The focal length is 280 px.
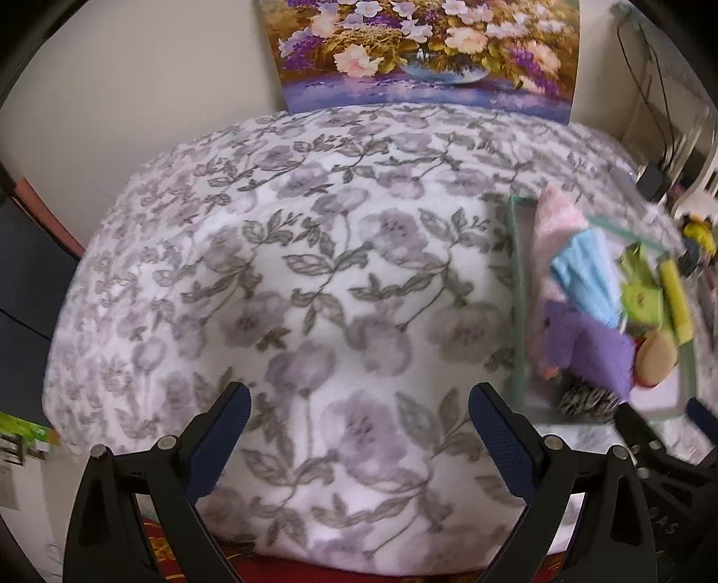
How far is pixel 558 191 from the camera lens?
0.676ft

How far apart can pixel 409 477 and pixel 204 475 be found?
16.8 centimetres

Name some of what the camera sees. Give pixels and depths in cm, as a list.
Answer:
- tray [519,287]: 20.8 cm
- flowered blanket [292,268]: 27.9 cm

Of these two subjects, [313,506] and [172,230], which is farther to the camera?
[172,230]

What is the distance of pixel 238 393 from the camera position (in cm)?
9.8

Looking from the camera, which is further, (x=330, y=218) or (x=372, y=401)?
(x=330, y=218)

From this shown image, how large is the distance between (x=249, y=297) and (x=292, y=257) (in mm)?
62

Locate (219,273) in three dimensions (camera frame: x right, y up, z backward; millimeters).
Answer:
(-162, 41, -292)

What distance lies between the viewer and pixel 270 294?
0.883 ft

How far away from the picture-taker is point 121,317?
29.3 centimetres

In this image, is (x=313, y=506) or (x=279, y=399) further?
(x=279, y=399)

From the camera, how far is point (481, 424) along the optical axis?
0.318 feet

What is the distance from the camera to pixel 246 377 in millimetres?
236

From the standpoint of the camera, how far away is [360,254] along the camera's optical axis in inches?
10.82

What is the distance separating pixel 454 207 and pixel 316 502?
0.325m

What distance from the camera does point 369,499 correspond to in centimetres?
17.9

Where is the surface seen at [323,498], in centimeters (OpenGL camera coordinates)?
(-2.7, -15.3, -18.2)

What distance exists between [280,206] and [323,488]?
12.37 inches
